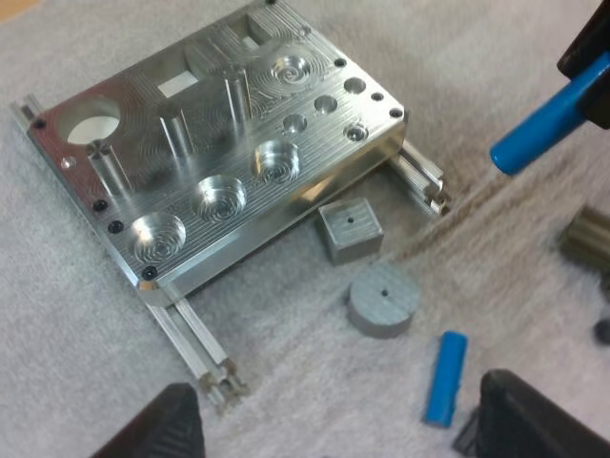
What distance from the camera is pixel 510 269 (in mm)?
454

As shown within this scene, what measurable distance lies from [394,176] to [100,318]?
10.21 inches

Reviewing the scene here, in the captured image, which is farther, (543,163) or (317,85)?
(543,163)

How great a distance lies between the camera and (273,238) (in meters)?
0.465

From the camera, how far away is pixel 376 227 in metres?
0.438

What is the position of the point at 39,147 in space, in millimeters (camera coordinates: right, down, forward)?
(-208, -69, 439)

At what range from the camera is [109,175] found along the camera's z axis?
1.301 ft

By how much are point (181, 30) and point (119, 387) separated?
0.355 meters

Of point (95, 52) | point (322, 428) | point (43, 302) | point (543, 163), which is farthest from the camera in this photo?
point (95, 52)

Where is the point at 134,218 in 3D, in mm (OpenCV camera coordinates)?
(-127, -15, 408)

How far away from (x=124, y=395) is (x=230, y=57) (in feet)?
0.908

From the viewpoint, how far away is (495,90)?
21.29 inches

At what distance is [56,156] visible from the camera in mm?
433

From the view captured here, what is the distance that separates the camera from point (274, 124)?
17.65 inches

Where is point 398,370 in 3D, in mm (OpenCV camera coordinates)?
(58, 94, 415)

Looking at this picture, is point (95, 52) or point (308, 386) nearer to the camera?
point (308, 386)

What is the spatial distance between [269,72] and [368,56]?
131 mm

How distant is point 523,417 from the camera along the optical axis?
8.5cm

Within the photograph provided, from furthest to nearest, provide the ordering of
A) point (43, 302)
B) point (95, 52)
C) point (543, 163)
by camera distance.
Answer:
point (95, 52) → point (543, 163) → point (43, 302)

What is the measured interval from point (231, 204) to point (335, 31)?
0.252m

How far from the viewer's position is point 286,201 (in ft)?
1.377

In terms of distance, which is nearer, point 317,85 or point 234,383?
point 234,383

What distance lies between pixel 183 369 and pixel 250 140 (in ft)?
0.575
